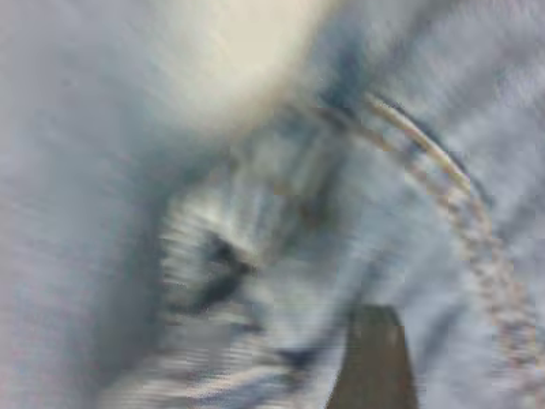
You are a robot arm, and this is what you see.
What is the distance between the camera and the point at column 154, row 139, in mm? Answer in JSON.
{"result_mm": 204}
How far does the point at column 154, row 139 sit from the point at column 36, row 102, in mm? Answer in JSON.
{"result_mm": 29}
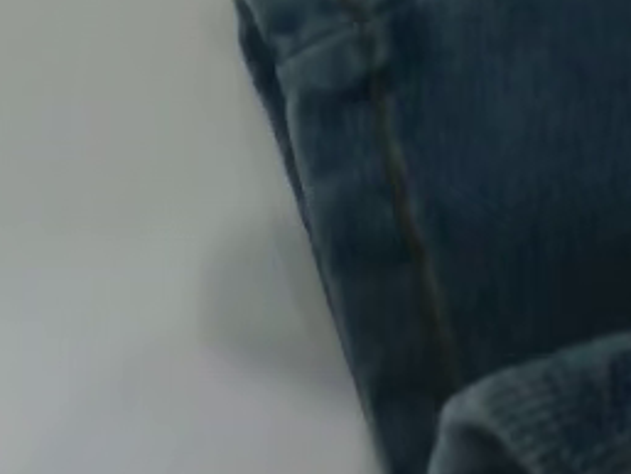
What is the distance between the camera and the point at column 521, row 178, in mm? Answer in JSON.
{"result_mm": 259}
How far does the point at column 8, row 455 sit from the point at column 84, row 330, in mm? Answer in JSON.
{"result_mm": 26}
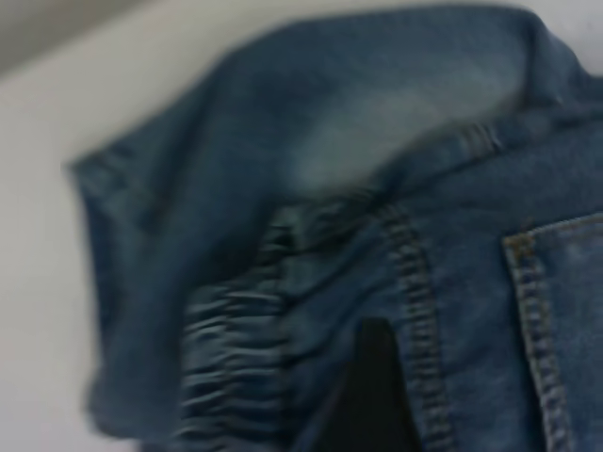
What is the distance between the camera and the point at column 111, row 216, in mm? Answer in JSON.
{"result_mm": 295}
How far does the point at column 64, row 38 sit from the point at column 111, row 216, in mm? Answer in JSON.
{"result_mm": 93}
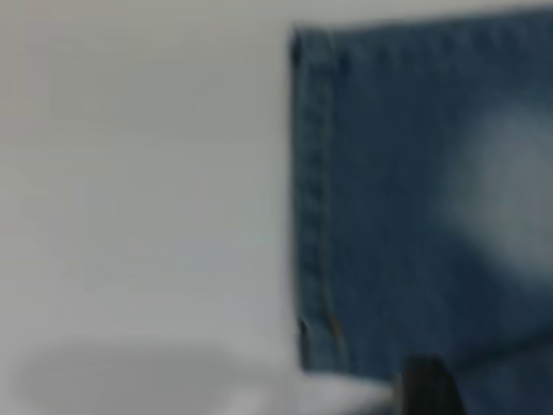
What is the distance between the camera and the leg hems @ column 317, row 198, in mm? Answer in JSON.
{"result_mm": 387}
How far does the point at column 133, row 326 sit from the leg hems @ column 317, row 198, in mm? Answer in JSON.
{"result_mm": 112}
